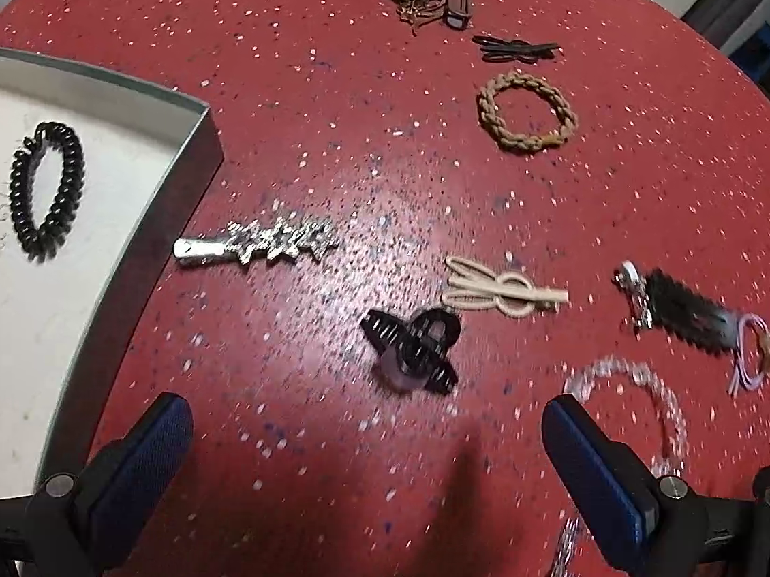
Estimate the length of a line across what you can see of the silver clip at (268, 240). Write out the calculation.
Physical size ≈ 6.3 cm
Opposite edges: (173, 246), (337, 237)
Apparent size = √((337 - 173)² + (246 - 237)²) = 164 px
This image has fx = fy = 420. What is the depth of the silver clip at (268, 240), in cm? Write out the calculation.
Distance = focal length × physical size / apparent size = 420 × 6.3 / 164 = 16.1 cm
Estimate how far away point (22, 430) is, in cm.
12.1
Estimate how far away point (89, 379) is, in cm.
11.7
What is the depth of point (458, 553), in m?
0.138
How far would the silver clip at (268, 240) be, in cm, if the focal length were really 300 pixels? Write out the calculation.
Distance = focal length × physical size / apparent size = 300 × 6.3 / 164 = 11.5 cm
